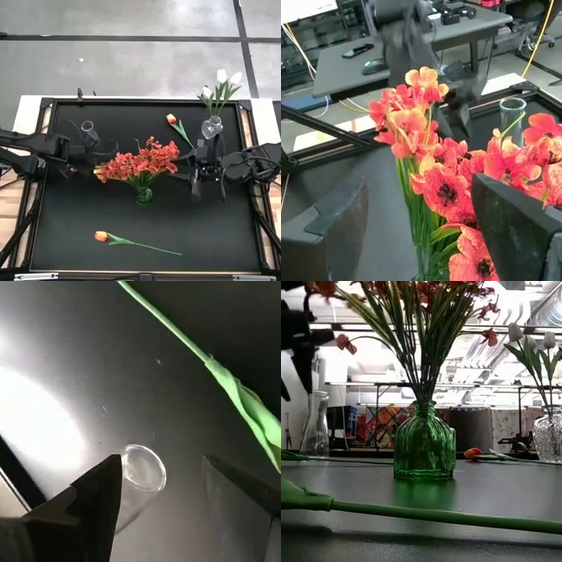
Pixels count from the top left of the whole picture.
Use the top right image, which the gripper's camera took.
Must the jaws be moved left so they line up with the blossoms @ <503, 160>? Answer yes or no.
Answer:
No
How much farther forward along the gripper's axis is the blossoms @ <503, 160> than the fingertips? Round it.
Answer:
5 cm
